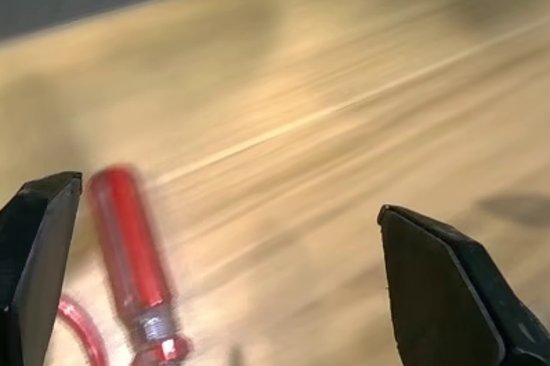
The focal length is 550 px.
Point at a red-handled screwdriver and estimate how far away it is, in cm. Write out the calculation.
Position in the image: (130, 250)
Opposite edges: (108, 278), (161, 262)
Size in pixels = sqrt((161 - 108)^2 + (278 - 262)^2) = 55 px
Physical size ≈ 2.3 cm
Depth = focal length * physical size / size in pixels = 550 * 2.3 / 55 = 23.0 cm
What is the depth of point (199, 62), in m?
0.280
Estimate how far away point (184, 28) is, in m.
0.288
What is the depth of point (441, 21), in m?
0.313
